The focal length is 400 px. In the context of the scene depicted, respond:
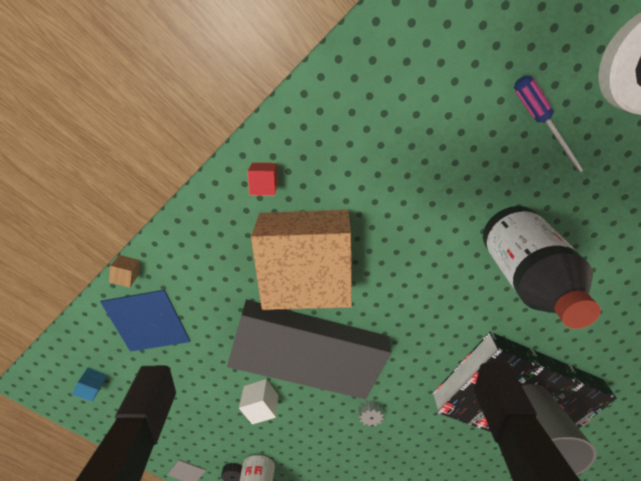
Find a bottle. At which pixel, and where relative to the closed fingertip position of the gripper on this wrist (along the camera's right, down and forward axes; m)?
[541, 265], offset (0.195, -0.023, 0.224)

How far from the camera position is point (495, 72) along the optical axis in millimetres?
376

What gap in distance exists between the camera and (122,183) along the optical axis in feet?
3.717

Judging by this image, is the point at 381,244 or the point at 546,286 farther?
the point at 381,244

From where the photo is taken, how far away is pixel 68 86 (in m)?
1.008

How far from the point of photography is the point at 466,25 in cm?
35.8

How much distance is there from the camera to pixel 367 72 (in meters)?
0.378

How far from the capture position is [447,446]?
2.145 feet

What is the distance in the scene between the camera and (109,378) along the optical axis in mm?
587

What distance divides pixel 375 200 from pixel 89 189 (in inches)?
39.66

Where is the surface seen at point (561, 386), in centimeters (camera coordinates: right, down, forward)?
(31.9, 19.3, 53.4)

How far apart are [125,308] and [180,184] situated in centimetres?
67.5

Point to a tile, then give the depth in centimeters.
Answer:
(146, 320), 52.8 centimeters

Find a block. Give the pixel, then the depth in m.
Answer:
[124,271], 0.465 m

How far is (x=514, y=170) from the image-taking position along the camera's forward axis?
0.423 metres

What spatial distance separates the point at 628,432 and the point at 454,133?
580 mm

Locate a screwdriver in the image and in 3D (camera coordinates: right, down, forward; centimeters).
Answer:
(540, 110), at (20.5, -12.1, 37.5)

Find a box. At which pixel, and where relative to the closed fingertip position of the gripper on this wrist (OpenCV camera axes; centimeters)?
(303, 259), offset (-1.9, -2.6, 28.1)

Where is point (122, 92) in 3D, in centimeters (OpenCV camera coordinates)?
(-49.7, -37.2, 101.2)

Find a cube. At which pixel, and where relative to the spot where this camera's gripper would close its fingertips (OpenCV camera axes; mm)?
[263, 178], offset (-59, -108, 271)

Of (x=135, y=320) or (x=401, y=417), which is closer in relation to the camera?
(x=135, y=320)

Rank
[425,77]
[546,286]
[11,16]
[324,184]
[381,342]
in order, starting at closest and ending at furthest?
[546,286] → [425,77] → [324,184] → [381,342] → [11,16]

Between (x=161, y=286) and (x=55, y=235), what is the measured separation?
0.939 meters
